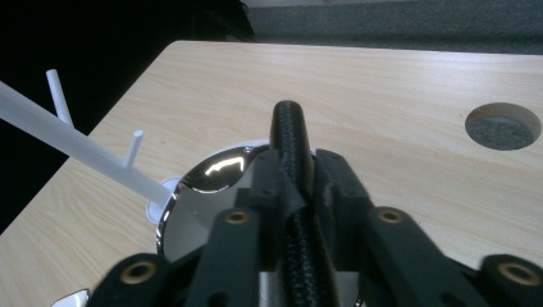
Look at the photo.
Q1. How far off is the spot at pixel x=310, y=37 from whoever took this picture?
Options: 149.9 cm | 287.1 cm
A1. 149.9 cm

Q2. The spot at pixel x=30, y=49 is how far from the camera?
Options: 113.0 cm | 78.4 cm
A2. 78.4 cm

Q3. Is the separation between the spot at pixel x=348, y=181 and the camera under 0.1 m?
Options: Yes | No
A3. Yes

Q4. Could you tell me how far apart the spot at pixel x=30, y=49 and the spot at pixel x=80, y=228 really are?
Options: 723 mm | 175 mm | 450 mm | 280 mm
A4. 723 mm

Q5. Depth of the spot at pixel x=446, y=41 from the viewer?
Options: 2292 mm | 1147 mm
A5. 1147 mm

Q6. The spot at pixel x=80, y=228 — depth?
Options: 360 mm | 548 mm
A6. 360 mm

